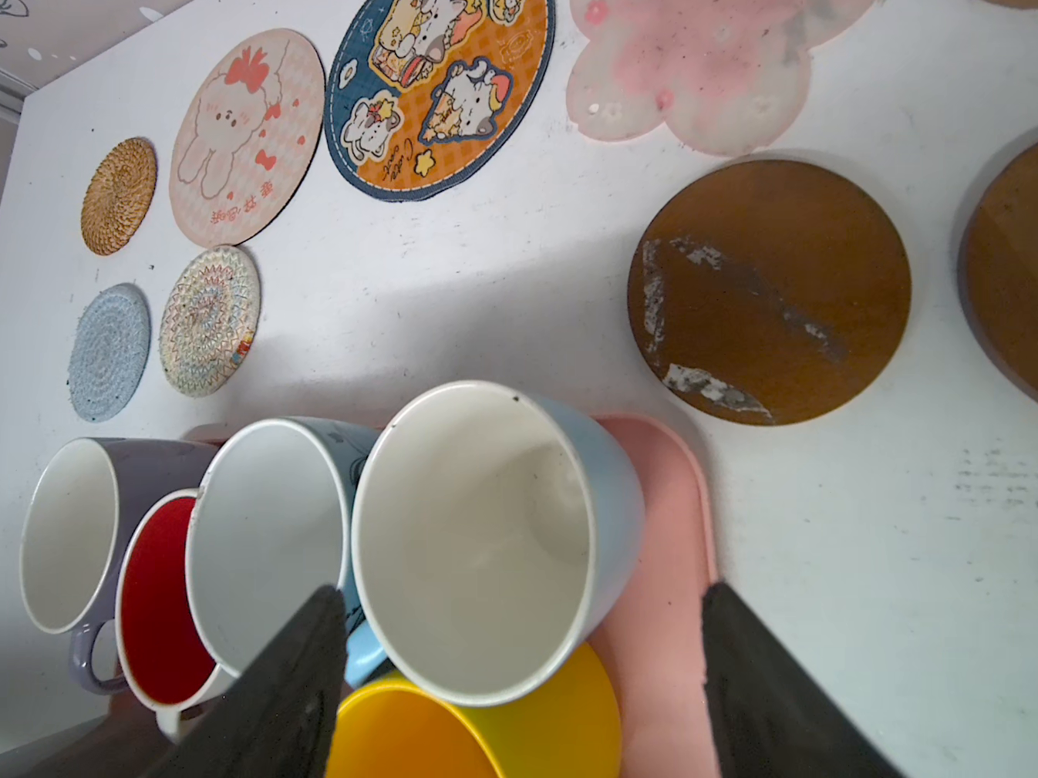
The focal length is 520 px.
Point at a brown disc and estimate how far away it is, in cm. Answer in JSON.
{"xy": [770, 294], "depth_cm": 22.1}
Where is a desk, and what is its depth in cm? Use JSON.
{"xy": [985, 580], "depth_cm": 18.1}
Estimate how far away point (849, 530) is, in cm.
20.1
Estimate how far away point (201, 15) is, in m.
0.493
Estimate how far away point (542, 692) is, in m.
0.168
